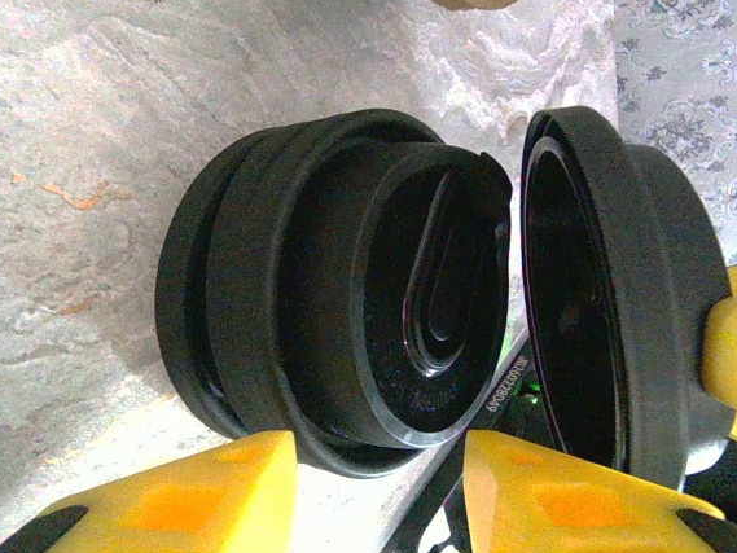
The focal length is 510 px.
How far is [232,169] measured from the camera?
114 mm

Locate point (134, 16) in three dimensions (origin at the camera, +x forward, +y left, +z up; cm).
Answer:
(10.3, 4.8, 5.3)

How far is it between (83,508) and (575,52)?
13.15 inches

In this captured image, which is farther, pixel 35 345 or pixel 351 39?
pixel 351 39

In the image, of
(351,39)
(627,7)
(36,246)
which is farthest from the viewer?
(627,7)

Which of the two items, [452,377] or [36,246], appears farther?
[452,377]

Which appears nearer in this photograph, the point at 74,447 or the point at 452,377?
the point at 74,447

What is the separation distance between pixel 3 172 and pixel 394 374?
8.3 centimetres

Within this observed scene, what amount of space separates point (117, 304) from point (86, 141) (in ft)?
0.109

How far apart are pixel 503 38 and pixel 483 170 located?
0.143 m

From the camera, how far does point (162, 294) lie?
0.365 feet

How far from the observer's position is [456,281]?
0.409ft

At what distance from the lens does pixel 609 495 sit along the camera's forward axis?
6.8 cm

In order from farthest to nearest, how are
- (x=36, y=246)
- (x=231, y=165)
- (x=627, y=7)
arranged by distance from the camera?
(x=627, y=7), (x=231, y=165), (x=36, y=246)

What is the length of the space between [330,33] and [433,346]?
0.095m

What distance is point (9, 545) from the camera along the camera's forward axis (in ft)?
0.185

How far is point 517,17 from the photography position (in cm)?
23.8

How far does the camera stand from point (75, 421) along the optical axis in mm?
102

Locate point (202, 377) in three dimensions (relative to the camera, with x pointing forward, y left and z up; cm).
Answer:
(11.3, 3.7, -2.2)

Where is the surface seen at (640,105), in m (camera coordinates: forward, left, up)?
(0.444, -0.242, 0.152)

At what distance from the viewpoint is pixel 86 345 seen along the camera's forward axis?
102 mm

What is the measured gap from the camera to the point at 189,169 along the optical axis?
0.116 meters
